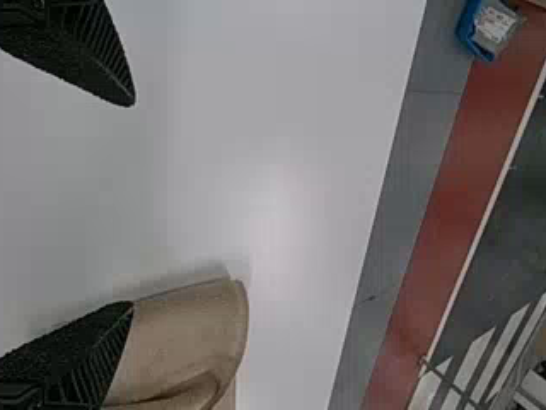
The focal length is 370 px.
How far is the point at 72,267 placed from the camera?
0.288m

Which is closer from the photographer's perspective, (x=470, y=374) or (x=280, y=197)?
(x=280, y=197)

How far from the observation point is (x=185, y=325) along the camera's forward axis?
0.344 m

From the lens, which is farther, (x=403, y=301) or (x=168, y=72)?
(x=403, y=301)

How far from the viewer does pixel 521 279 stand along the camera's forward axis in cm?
409.5

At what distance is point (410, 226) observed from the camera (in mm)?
2159

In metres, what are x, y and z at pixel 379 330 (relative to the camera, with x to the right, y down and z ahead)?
(0.741, 0.870, 2.540)

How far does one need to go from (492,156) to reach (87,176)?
8.746 ft

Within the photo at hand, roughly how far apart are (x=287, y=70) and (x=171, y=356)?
11.29 inches

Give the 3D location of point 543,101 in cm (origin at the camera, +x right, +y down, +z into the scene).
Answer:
(187.6, -71.7, 248.1)

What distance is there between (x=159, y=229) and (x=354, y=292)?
328 mm

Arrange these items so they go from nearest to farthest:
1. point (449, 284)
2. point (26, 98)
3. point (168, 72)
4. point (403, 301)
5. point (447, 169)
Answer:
point (26, 98), point (168, 72), point (447, 169), point (403, 301), point (449, 284)

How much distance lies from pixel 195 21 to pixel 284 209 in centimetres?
19.7

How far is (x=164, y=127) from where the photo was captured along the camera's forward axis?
0.927 ft

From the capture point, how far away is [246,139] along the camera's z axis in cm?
32.7

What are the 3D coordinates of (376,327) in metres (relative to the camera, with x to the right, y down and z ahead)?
(0.702, 0.829, 2.488)

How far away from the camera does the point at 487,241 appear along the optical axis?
9.806ft

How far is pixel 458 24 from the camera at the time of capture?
5.394 feet

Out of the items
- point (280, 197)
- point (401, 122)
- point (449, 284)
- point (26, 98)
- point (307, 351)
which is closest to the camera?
point (26, 98)

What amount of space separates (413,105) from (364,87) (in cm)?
148.2

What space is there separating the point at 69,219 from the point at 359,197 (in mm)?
313

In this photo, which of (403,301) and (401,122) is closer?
(401,122)

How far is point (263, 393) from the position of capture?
0.518 m
